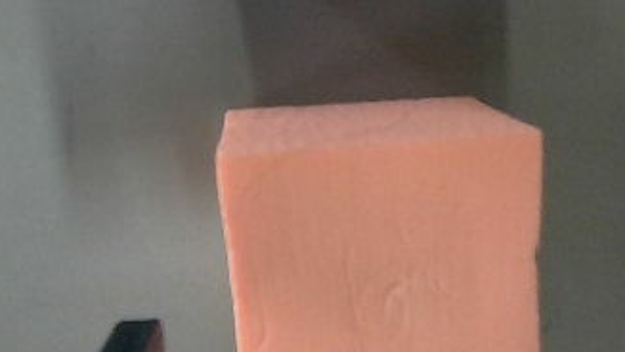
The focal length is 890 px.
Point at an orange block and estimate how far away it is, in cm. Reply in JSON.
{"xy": [381, 222], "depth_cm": 15.8}
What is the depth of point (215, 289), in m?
0.219
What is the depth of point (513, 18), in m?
0.216
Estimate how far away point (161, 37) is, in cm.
20.8
